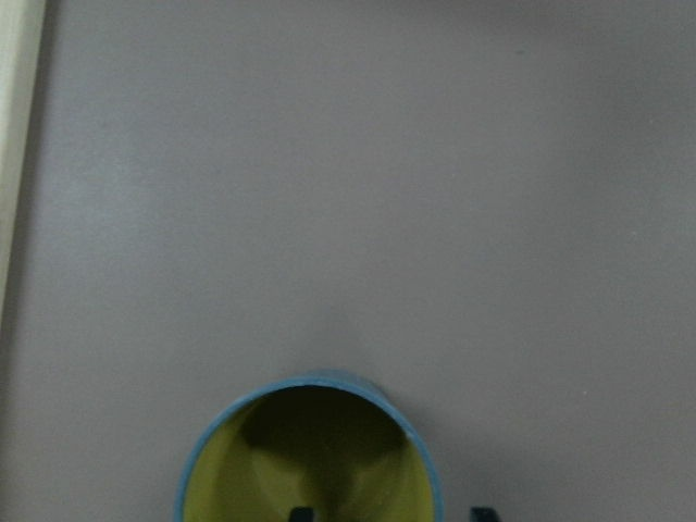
- What's the distance between the surface at (x=509, y=305) and the surface at (x=596, y=160), in millimeters?
- 91 millimeters.
- In this picture, how far from the camera is the surface at (x=211, y=211), in millimeters?
- 265 millimeters.
- Range to the surface at (x=252, y=288), in millimeters?
- 258 millimeters.
- Let me know whether the surface at (x=283, y=260) is farther from the camera than 150 millimeters. Yes or no?
- Yes.
- For this image, determine the depth of the surface at (x=569, y=404). Measure in millimeters.
- 248 millimeters.
